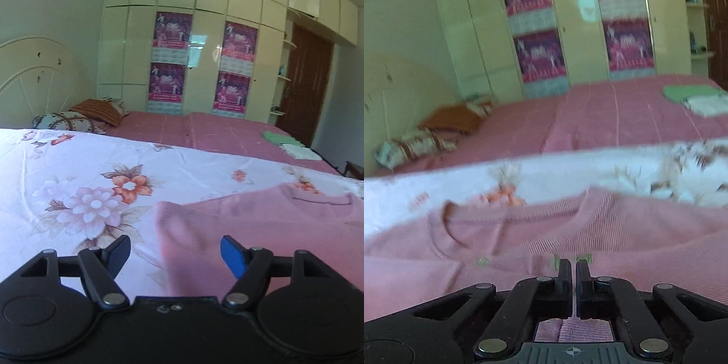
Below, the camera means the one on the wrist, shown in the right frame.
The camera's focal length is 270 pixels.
What distance is the sweater at <684, 259> from the camera at? Measure in inches. Just the number.
=> 6.7
closer one? pixel <683, 213> / the collar at <514, 218>
=> pixel <683, 213>
Estimate the true distance between the sweater at <684, 259> and the collar at <514, 218>. Measure in inches. Just the number.
=> 6.3
Determine the additional camera distance of pixel <675, 97> over pixel <722, 102>. Measure in inches. Just the number.
=> 6.8
dist pixel <663, 122> to pixel <649, 231>? Measure in inches. Just the number.
=> 35.1
How far apart, point to point, are pixel <703, 61> and pixel <683, 213>? Measure in inches. Just the number.
=> 106.5
